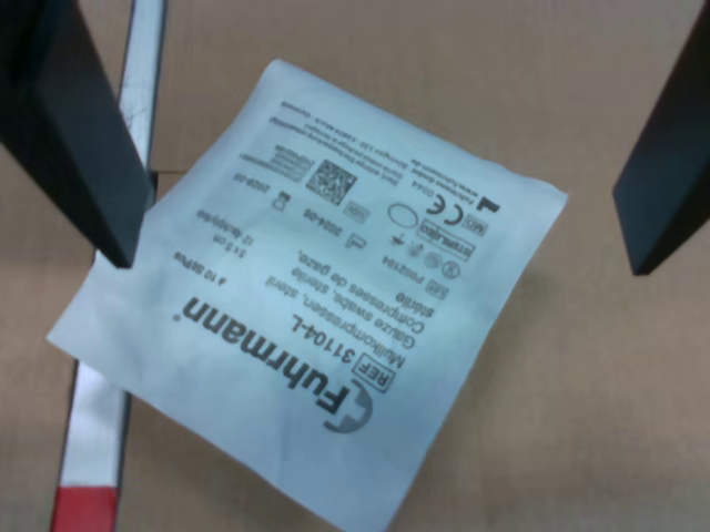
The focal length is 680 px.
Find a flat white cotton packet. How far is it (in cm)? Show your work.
Location: (312, 321)
Edges: (166, 195), (469, 371)
Size in the image = sqrt((469 - 166)^2 + (371 - 195)^2) = 350 px
Physical size: about 7.1 cm
Distance from the camera = focal length * physical size / size in the image = 680 * 7.1 / 350 = 13.8 cm
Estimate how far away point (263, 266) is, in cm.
13.5
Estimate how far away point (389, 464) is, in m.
0.120
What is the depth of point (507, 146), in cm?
18.8
